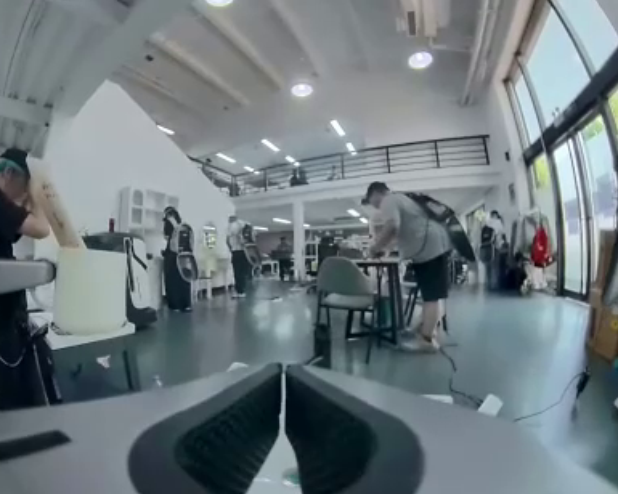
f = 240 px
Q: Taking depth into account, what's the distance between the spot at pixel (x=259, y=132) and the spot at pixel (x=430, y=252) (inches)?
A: About 304.6in
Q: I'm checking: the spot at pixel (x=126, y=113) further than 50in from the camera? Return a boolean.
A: True
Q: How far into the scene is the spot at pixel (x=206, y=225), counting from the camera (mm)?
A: About 4639mm
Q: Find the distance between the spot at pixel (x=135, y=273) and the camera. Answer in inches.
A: About 85.7in
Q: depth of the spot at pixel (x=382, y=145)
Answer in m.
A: About 6.483m
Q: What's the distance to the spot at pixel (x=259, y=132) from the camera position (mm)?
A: About 7860mm
